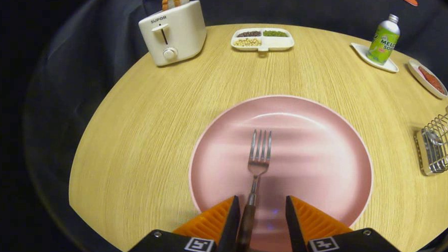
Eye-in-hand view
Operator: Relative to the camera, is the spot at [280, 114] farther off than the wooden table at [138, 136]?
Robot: Nope.
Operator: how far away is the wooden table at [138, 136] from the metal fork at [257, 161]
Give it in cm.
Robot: ~21.0 cm.
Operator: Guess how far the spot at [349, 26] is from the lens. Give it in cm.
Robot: ~40.5 cm.
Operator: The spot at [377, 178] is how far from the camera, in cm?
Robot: ~13.8 cm.
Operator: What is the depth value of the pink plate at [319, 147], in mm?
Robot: ~181 mm.
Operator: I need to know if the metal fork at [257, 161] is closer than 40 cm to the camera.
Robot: Yep.
